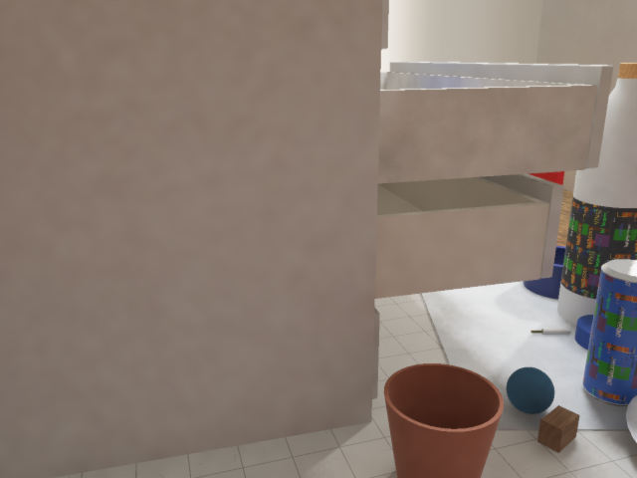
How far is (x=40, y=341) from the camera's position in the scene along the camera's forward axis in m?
0.412

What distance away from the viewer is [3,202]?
37.7 centimetres

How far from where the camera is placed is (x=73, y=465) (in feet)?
1.475

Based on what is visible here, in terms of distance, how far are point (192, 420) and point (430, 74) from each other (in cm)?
57.8

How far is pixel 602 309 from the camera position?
516 millimetres

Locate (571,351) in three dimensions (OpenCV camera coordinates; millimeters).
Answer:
(289, 128, 630)

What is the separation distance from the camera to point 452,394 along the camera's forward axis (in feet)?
1.494

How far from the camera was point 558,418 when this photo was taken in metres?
0.475

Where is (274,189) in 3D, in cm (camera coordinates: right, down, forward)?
(-3.4, -3.8, 42.2)

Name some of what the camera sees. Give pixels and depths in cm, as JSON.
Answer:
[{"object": "ball", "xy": [530, 390], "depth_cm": 50.0}, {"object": "cup", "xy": [441, 407], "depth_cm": 46.0}, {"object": "block", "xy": [558, 428], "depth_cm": 46.3}]

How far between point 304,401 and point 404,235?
6.75 inches

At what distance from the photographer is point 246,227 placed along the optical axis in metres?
0.426

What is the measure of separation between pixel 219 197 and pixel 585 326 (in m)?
0.467

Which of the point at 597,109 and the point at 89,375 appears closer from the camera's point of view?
the point at 89,375

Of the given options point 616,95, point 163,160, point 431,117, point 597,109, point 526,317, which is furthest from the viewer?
point 526,317

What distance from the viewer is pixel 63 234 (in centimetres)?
39.3

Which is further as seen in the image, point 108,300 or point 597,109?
point 597,109

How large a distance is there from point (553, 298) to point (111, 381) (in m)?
0.590
